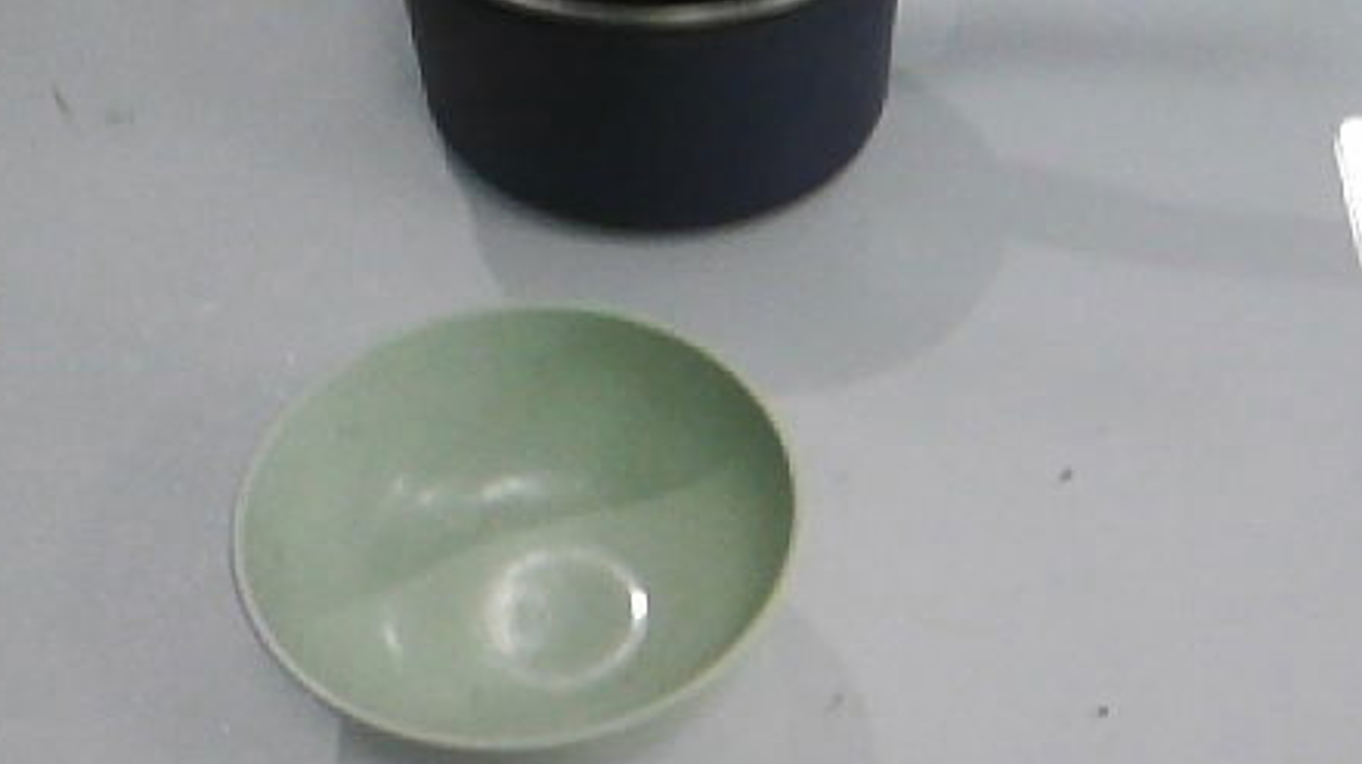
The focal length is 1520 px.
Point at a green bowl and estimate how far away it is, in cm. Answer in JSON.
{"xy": [512, 533], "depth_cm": 43.6}
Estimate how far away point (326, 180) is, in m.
0.514
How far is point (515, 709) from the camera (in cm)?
40.3
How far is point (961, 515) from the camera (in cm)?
44.5
